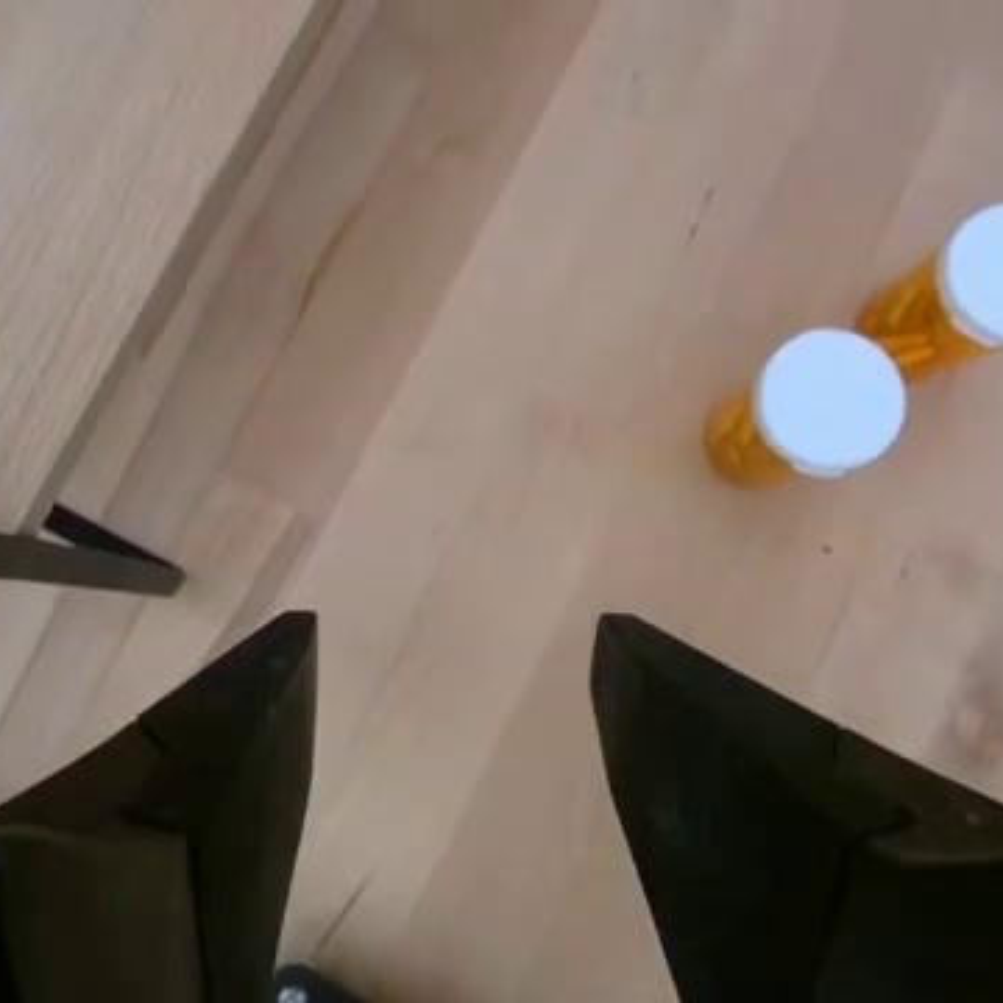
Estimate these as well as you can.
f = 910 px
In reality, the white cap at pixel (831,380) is 4cm wide.
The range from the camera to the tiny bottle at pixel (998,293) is 27cm.
